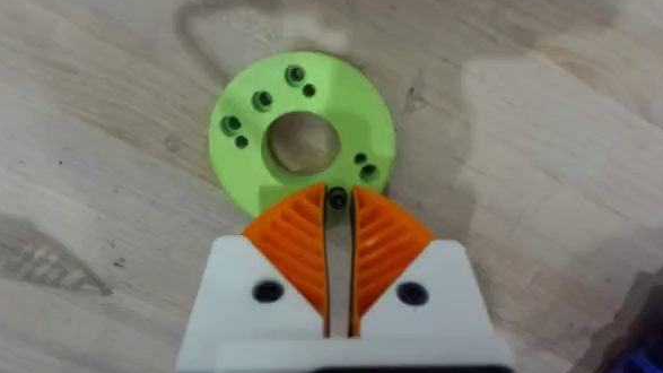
How far off is the point at <302, 40> from whoever took this picture (centimeters)? -> 19.7 cm
How far off is the point at <341, 27> from whoever took this picture (centimeters)? -> 19.5 cm
What distance is the point at <657, 120> from the camera at (centimeters)? -> 20.9 cm
From where this photo was taken, how far away is the point at <559, 267> (centimeters)? -> 24.0 cm
Find the depth of the point at <490, 232>. (Unit: centimeters) -> 23.3 cm
need distance the point at <657, 120> to the point at <302, 40>
(Unit: centimeters) -> 18.3 cm
